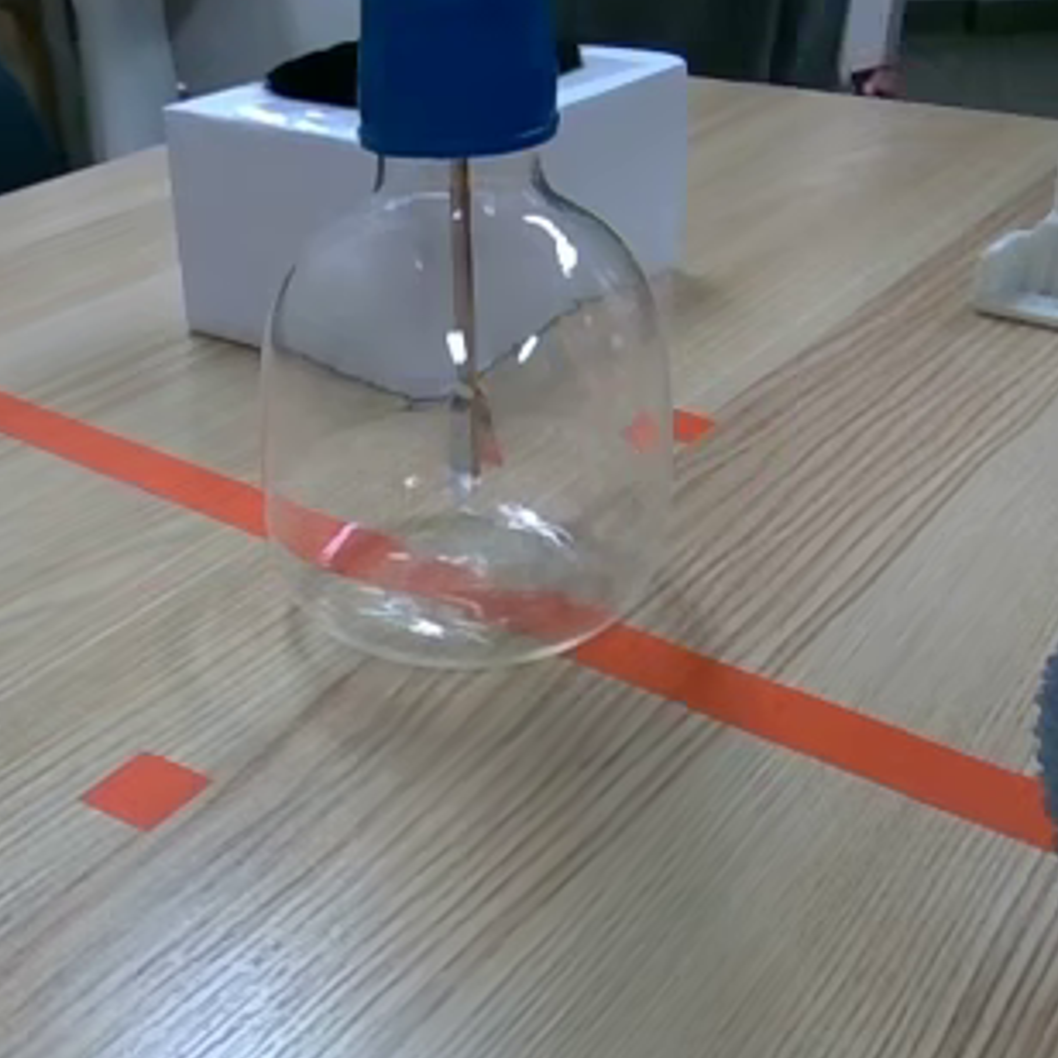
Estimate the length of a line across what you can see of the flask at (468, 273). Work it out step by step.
Real span: about 7.5 cm
Edges: (286, 273), (644, 273)
Span in pixels = 644 - 286 = 358 px
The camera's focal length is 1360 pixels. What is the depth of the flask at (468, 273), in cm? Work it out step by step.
Distance = focal length * real span / span in pixels = 1360 * 7.5 / 358 = 28.5 cm
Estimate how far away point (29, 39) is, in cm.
243.5
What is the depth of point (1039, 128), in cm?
67.4
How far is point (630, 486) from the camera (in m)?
0.287
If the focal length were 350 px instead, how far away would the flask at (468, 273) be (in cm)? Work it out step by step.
Distance = focal length * real span / span in pixels = 350 * 7.5 / 358 = 7.3 cm
